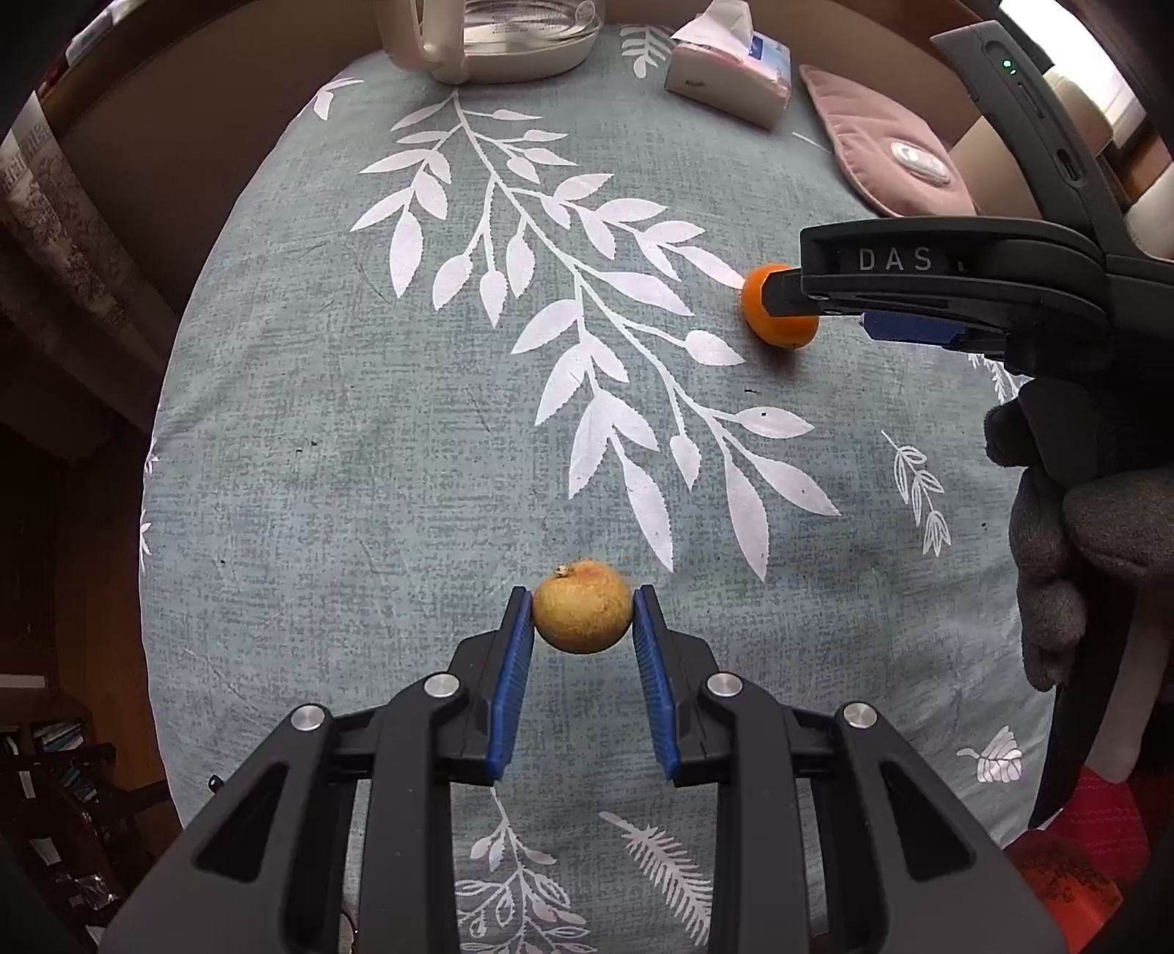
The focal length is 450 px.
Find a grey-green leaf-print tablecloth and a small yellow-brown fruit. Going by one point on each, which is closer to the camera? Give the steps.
Grey-green leaf-print tablecloth: pixel (367, 478), depth: about 16.4 cm
Small yellow-brown fruit: pixel (582, 606), depth: about 10.9 cm
Compare the depths: 10.9 < 16.4
Answer: small yellow-brown fruit
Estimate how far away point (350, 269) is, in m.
0.179
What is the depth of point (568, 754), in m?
0.151
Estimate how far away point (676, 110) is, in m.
0.234
